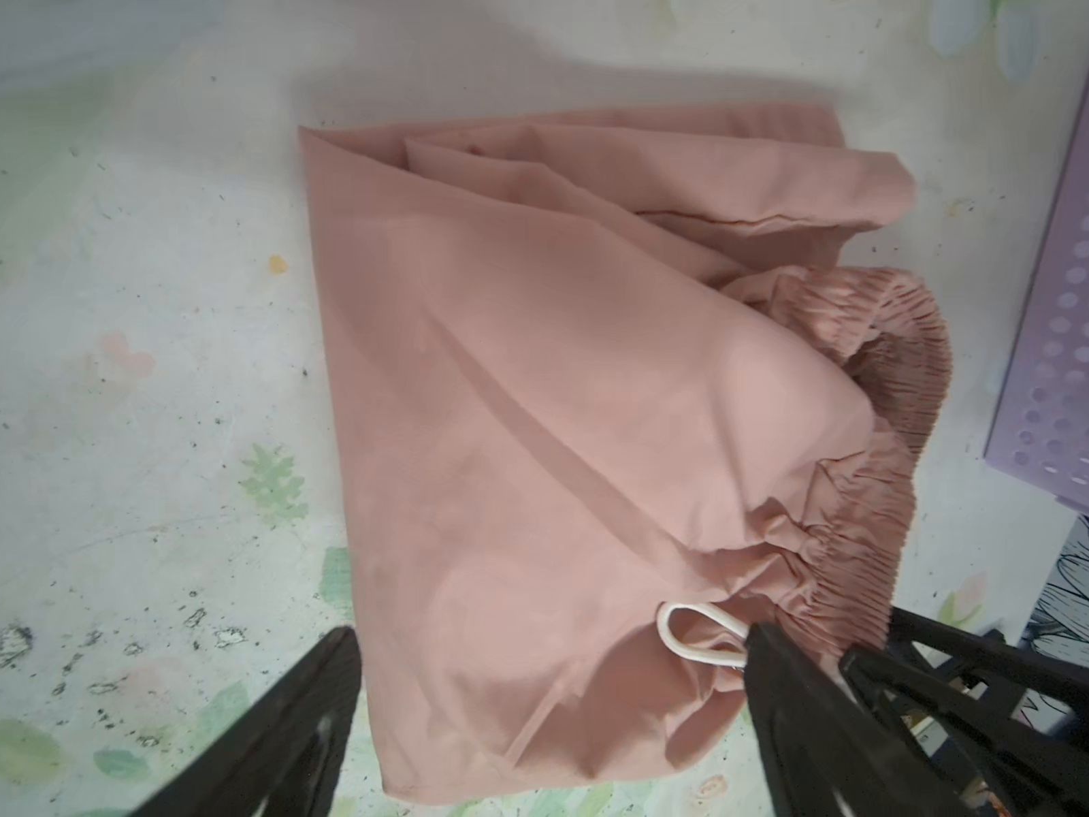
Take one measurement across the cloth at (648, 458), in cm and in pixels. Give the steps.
Physical size: about 26.7 cm
Edge pixels: (608, 111), (685, 765)
Size in pixels = sqrt((685 - 608)^2 + (765 - 111)^2) = 659 px
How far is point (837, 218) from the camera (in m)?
0.186
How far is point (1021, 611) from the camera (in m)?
0.437
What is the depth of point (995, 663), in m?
0.178
